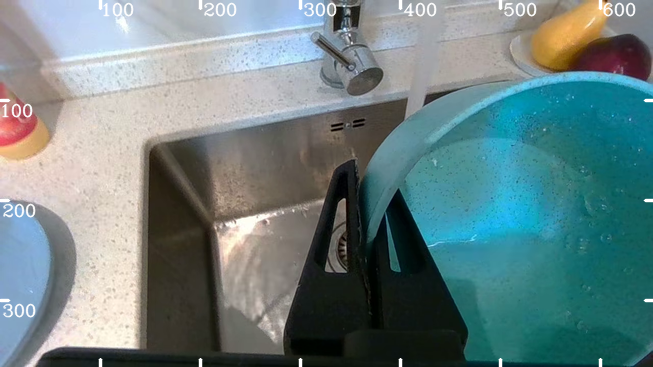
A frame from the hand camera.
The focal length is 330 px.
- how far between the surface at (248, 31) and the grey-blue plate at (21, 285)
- I'd say 35.6 centimeters.
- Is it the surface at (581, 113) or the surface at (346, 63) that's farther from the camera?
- The surface at (346, 63) is further.
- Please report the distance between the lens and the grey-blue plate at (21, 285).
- That's 27.7 centimeters.
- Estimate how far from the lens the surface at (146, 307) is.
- Looks like 29.0 centimeters.
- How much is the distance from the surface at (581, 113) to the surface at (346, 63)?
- Looks like 26.8 centimeters.
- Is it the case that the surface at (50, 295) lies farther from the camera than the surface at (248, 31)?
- no
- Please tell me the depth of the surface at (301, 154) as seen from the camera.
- 47.6 centimeters or so.
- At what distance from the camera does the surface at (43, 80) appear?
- Its depth is about 39.9 centimeters.
